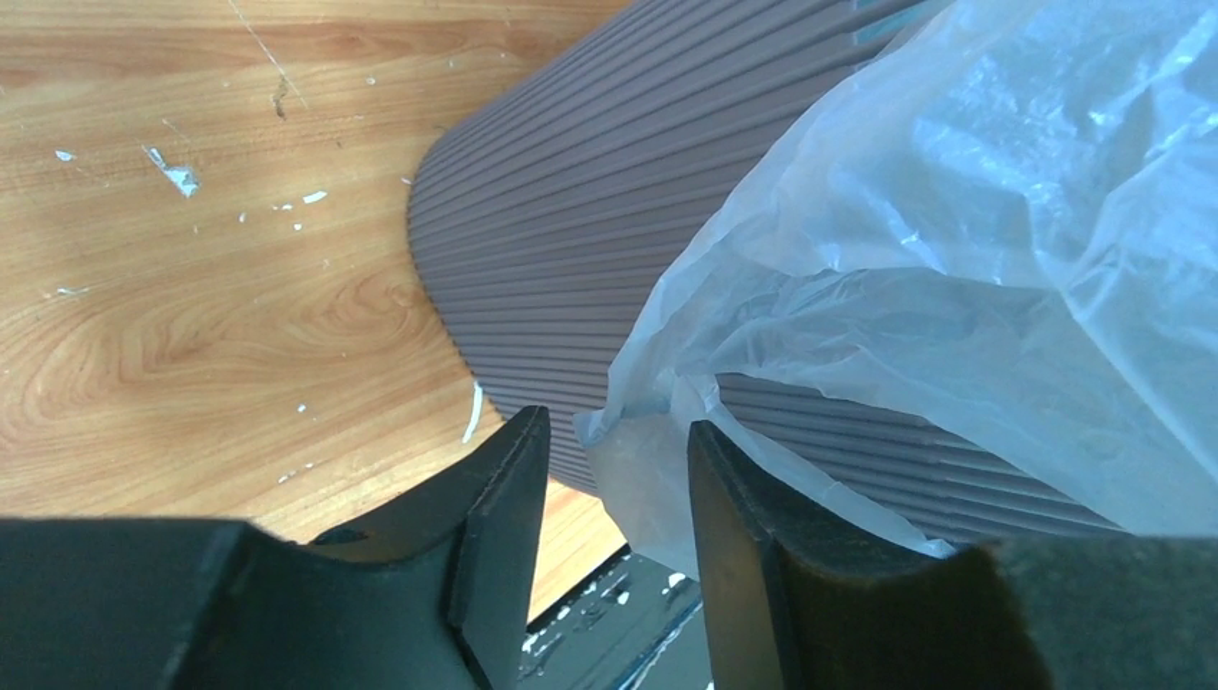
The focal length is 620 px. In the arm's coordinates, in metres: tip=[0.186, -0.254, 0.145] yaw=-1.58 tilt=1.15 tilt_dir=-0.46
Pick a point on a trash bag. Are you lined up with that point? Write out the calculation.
Trash bag: at (950, 266)
Where the gripper would land if lowered vertically: (381, 415)
Gap right in the picture ~ -0.016 m, ignoring height (the point only appears right of the landing spot because of the viewpoint)
Gap up in the picture ~ 0.024 m
Picture right, in the arm's axes = (cos(yaw), sin(yaw)) = (cos(-1.58), sin(-1.58)) = (-0.009, -1.000)
Picture up, in the arm's axes = (-sin(yaw), cos(yaw)) = (1.000, -0.009)
Move = gap right * picture right + gap up * picture up = -0.016 * (-0.009, -1.000) + 0.024 * (1.000, -0.009) = (0.024, 0.016) m
New position = tip + move = (0.186, -0.254) + (0.024, 0.016) = (0.210, -0.238) m
Distance to move = sqrt(0.024**2 + 0.016**2) = 0.029 m
Lined up (within 0.02 m)? 0.029 >= 0.02, so no
